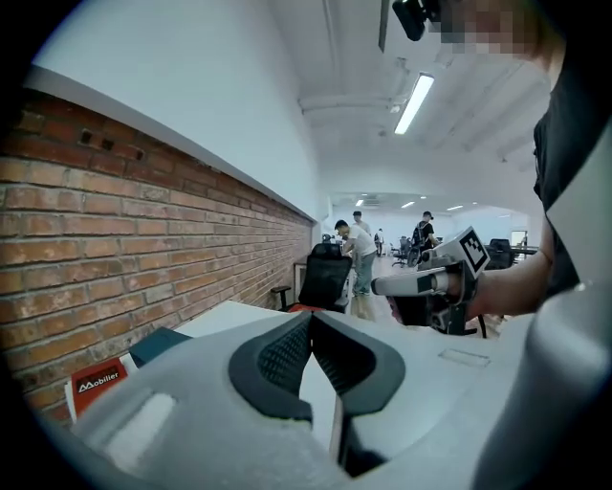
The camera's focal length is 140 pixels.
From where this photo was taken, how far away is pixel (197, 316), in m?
about 0.520 meters

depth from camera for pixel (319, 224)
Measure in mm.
about 3249 millimeters

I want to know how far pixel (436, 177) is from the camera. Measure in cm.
about 251.6 centimeters

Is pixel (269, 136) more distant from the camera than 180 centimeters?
nope

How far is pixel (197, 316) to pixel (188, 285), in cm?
about 15.5 centimeters

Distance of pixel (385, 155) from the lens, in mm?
about 2703 millimeters

